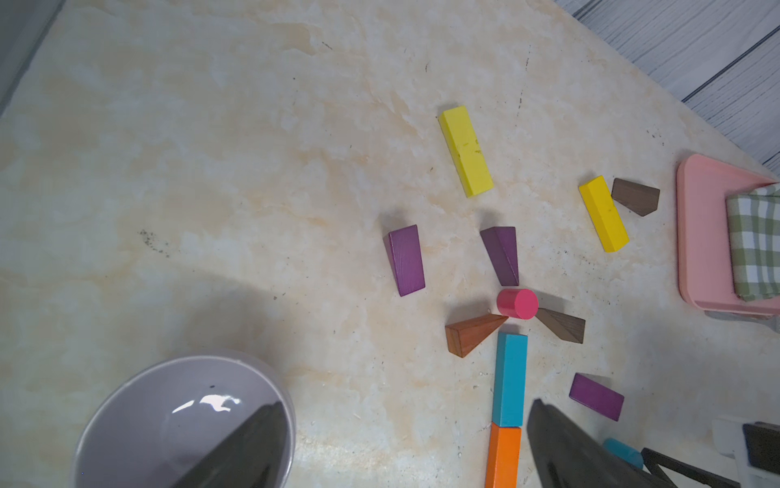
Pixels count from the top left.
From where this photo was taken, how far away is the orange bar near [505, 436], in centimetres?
28.5 centimetres
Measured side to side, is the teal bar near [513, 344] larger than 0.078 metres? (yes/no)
no
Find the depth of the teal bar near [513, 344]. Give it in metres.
0.294 metres
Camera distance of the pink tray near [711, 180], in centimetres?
43.5 centimetres
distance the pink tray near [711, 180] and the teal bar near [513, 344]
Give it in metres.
0.450 metres
